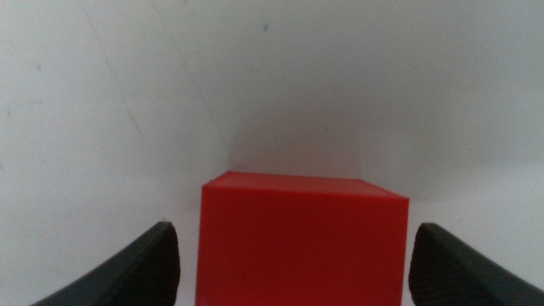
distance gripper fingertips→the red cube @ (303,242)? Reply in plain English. The gap from the gripper tips to the red cube @ (303,242) is around 0.022 meters.
